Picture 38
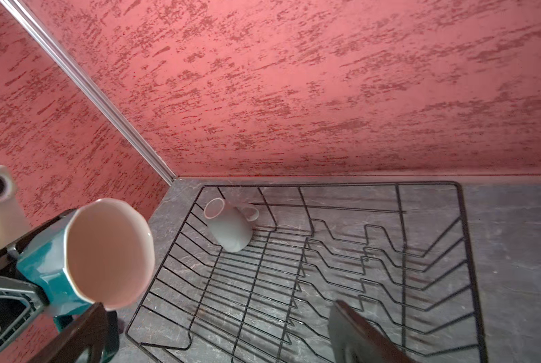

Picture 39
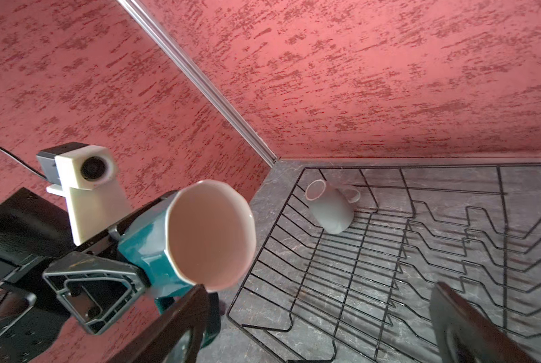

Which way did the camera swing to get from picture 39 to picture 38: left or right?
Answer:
right
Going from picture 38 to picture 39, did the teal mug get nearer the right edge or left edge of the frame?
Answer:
right edge
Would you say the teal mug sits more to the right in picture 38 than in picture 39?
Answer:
no
